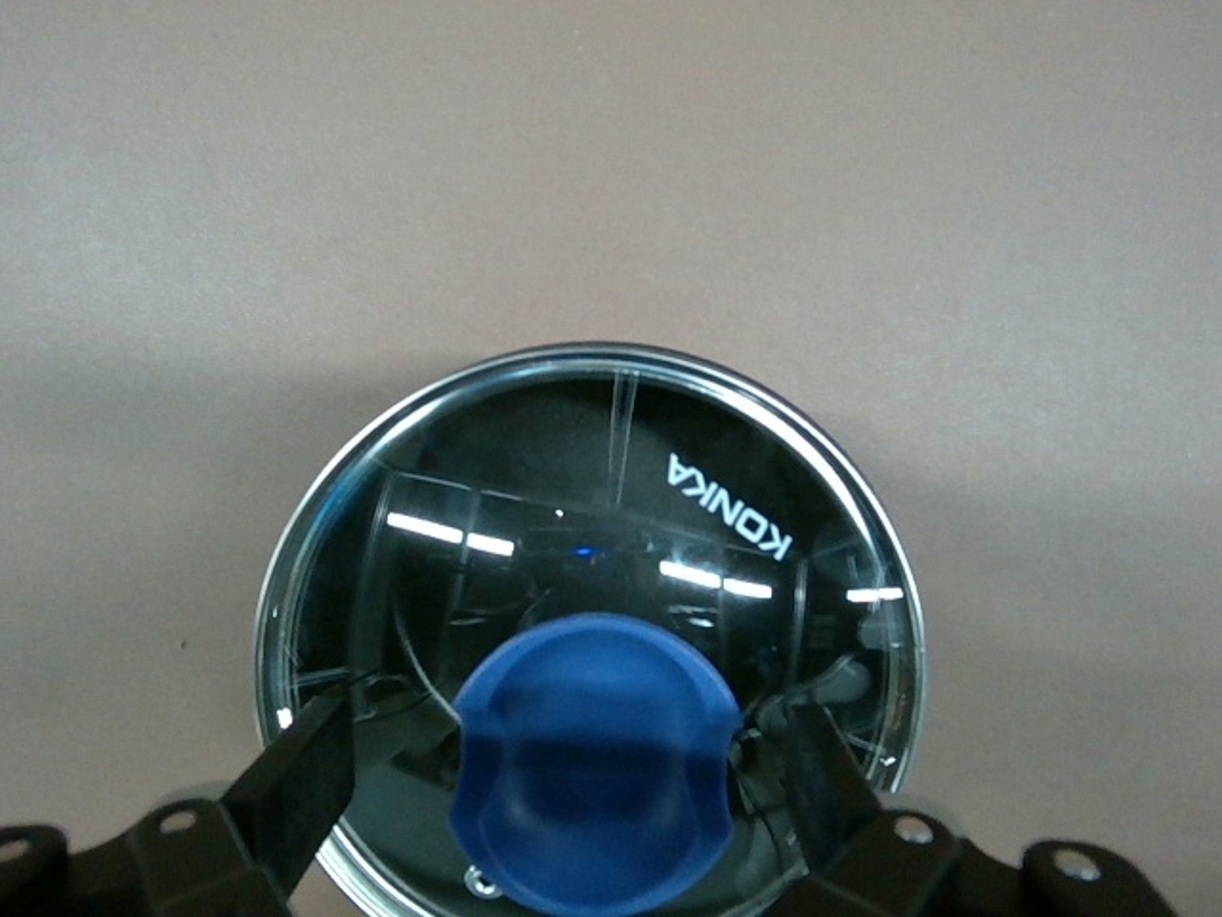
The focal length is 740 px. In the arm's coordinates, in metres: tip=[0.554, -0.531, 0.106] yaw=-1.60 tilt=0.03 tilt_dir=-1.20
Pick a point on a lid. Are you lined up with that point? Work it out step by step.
Lid: pixel (634, 486)
Spot straight below the gripper: (570, 746)
Error right in the picture: about 0.017 m
Error up in the picture: about 0.055 m
Picture right, in the arm's axes = (cos(yaw), sin(yaw)) = (cos(-1.60), sin(-1.60)) = (-0.029, -1.000)
Picture up, in the arm's axes = (-sin(yaw), cos(yaw)) = (1.000, -0.029)
Move = error right * picture right + error up * picture up = 0.017 * (-0.029, -1.000) + 0.055 * (1.000, -0.029) = (0.055, -0.019) m
New position = tip + move = (0.554, -0.531) + (0.055, -0.019) = (0.609, -0.550) m
Length of the move = sqrt(0.055^2 + (-0.019)^2) = 0.058 m
Lined up (within 0.02 m)? 0.058 >= 0.02, so no
